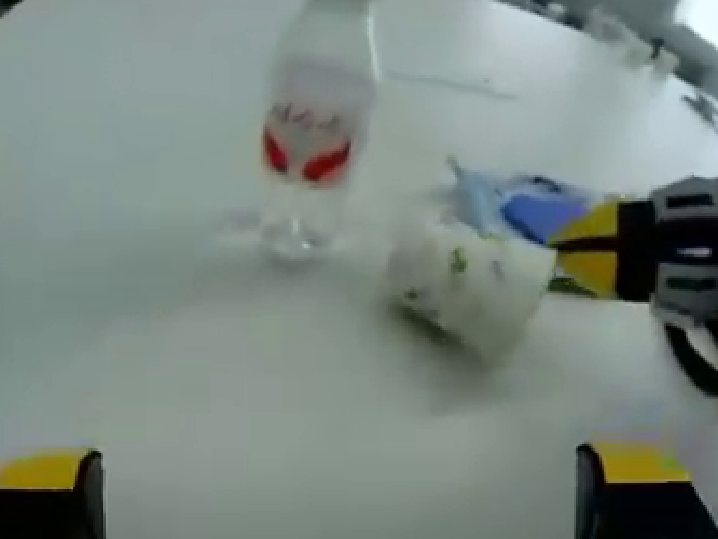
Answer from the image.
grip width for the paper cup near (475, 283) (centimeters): 5.4
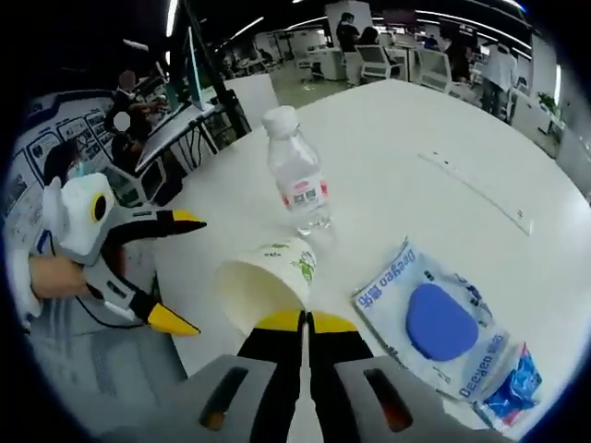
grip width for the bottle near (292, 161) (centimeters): 5.0
